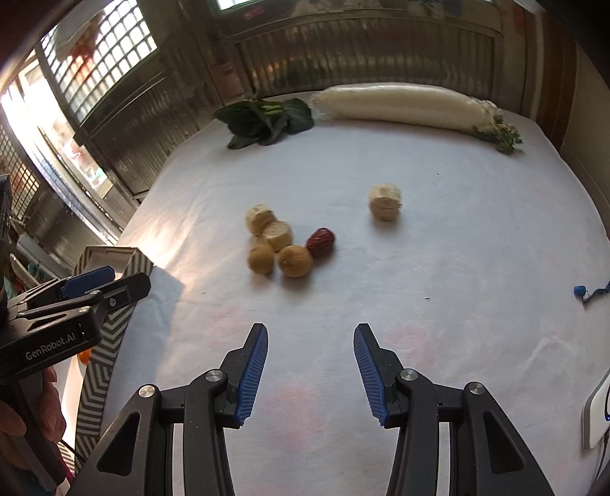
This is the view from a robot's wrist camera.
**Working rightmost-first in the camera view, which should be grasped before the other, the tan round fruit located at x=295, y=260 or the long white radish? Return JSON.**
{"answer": "the long white radish"}

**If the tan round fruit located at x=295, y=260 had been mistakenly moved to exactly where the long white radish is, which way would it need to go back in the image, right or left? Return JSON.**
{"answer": "left"}

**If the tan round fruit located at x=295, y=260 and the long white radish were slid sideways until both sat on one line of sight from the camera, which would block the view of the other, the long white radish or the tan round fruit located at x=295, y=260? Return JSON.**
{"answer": "the tan round fruit"}

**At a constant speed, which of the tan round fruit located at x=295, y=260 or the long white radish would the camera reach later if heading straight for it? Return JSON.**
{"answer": "the long white radish"}

